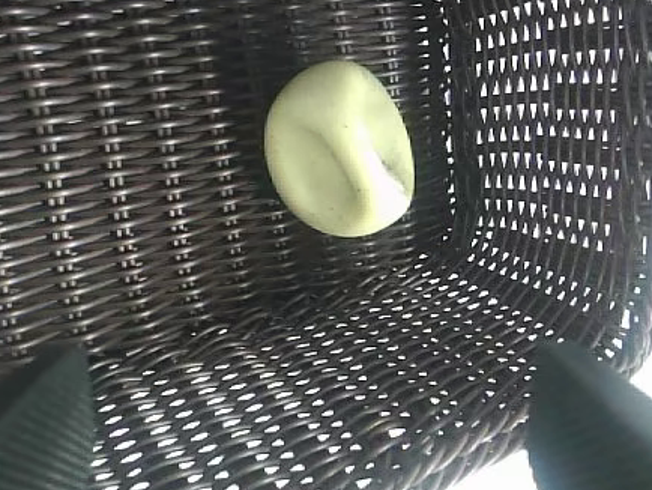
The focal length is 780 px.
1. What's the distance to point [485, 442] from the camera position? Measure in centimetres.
26.0 cm
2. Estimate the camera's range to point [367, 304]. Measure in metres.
0.335 m
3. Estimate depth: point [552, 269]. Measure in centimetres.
33.4 cm
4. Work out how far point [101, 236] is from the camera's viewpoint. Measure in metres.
0.276 m
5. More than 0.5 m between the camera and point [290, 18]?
no
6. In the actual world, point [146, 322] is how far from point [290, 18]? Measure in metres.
0.129 m
